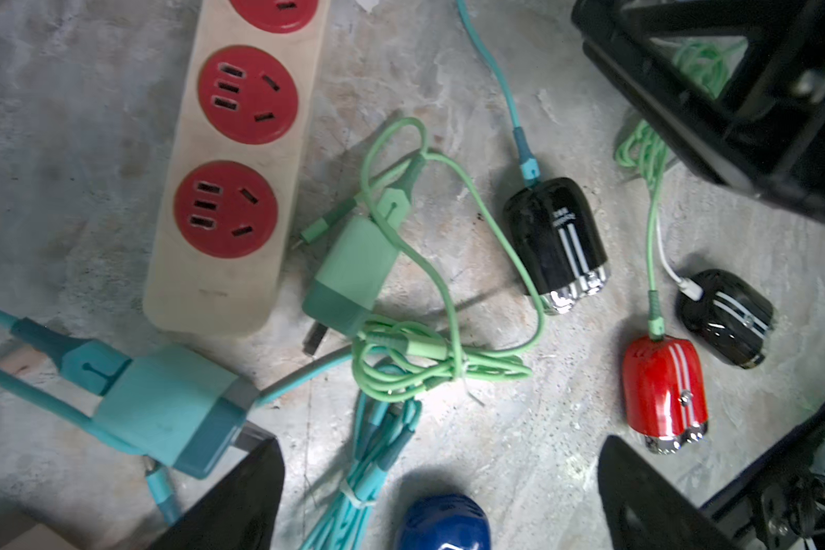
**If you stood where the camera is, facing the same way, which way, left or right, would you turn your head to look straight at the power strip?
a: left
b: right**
a

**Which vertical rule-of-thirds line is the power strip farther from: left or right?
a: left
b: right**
b

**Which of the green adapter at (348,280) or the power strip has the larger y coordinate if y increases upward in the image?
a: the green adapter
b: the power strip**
b

